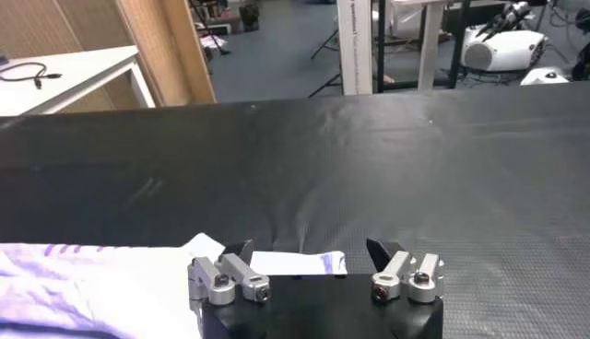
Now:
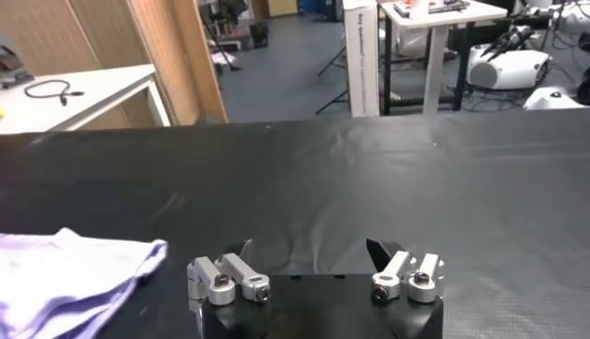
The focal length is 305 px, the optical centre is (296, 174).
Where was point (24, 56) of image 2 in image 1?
[1, 38]
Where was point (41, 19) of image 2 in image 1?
out of view
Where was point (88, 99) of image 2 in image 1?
[65, 82]
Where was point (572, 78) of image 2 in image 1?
[566, 59]
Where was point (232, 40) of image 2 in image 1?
[222, 24]
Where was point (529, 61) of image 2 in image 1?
[524, 41]
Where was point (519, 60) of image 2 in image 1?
[514, 40]
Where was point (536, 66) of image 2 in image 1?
[531, 47]
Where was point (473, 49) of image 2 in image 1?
[468, 30]
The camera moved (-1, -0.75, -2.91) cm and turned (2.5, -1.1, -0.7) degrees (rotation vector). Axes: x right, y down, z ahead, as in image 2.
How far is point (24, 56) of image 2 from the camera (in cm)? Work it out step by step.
Same point in image 1: (1, 38)
Lens distortion: small
Without the rotation = (1, 38) rotated by (-2.5, 1.1, 0.7) degrees = (19, 53)
Disparity in x = 19 - 24 = -5 px, too small to triangulate
Depth ≈ 206.4 cm
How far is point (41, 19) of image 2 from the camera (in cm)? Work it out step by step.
Same point in image 1: out of view, so can't triangulate
Depth ≈ 191.9 cm
